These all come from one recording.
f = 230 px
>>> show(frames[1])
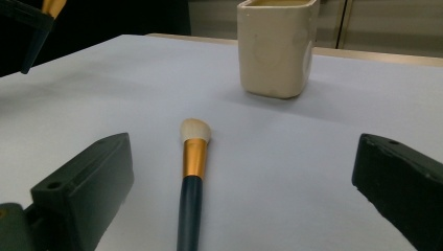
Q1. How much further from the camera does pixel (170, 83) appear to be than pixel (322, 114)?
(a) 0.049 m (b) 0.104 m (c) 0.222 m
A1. b

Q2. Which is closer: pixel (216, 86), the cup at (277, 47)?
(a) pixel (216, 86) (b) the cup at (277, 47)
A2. b

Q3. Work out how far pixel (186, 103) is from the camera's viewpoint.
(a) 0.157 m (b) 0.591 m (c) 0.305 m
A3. c

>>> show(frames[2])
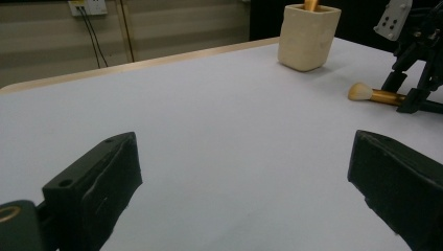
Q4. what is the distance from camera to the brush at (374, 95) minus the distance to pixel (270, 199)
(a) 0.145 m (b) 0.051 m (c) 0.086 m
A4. a

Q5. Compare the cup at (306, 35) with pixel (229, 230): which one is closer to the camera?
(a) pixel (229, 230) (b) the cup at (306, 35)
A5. a

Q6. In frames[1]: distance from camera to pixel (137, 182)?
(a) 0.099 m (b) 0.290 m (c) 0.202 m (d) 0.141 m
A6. c

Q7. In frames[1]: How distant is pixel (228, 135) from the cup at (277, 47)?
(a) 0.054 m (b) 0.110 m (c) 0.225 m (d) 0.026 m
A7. b

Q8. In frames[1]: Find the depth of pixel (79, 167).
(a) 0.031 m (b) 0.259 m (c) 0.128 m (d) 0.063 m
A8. d

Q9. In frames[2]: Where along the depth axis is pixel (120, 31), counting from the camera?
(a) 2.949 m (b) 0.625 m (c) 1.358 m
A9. c

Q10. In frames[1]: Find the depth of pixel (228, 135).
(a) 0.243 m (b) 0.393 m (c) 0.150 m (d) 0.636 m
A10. a

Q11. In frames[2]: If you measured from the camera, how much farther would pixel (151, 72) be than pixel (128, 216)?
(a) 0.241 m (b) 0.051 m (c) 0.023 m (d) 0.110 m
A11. a

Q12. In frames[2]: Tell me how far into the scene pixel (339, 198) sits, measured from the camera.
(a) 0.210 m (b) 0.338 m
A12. a

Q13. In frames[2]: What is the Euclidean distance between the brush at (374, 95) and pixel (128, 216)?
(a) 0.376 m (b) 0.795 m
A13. a

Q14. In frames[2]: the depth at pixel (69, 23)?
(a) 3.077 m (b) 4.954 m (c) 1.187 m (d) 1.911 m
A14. c

